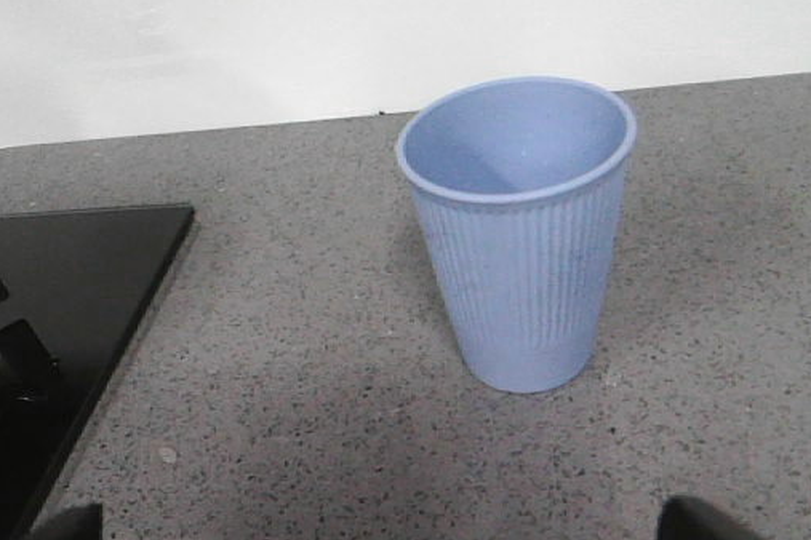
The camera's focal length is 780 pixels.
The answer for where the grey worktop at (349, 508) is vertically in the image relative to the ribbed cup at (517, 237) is down.
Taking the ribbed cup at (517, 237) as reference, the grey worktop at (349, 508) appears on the left side in the photo.
